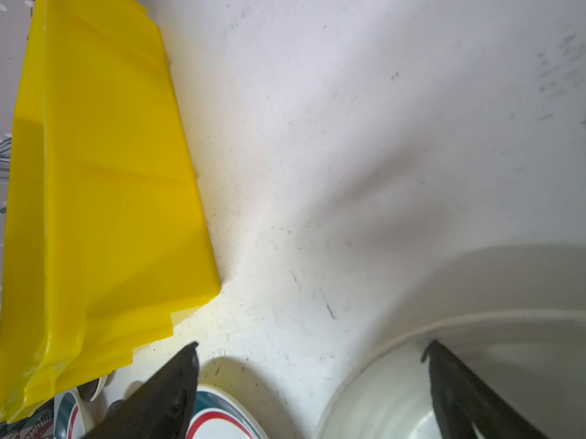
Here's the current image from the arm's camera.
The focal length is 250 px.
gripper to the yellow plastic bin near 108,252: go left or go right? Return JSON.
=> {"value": "left"}
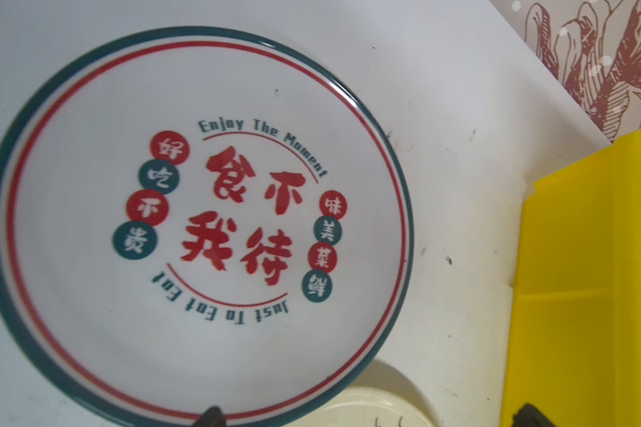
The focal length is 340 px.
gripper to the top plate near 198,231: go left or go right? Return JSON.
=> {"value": "left"}
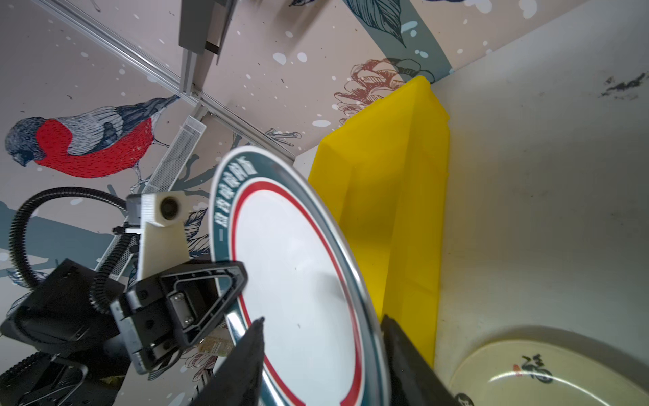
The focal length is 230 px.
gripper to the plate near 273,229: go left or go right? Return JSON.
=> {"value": "left"}
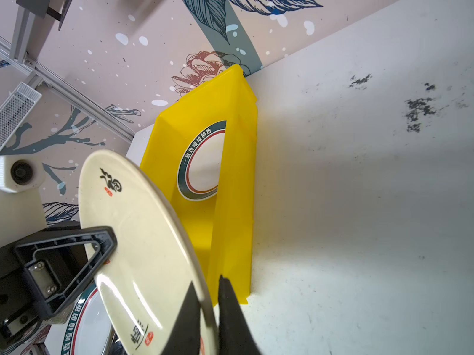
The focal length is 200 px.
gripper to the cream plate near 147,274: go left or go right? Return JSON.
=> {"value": "left"}
